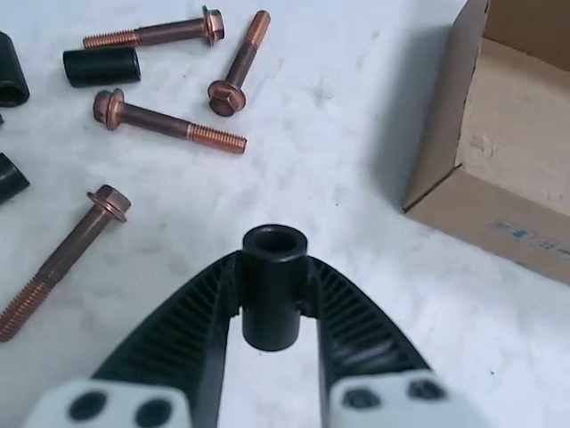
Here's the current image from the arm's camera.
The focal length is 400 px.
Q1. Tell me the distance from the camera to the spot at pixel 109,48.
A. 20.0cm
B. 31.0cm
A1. A.

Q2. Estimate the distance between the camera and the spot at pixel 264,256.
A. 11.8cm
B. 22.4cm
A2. A.

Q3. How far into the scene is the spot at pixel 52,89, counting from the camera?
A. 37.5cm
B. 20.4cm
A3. B.

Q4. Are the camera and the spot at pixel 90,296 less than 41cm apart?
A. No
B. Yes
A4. B.

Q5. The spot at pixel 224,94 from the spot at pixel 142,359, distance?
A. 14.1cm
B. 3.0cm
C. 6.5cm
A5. A.

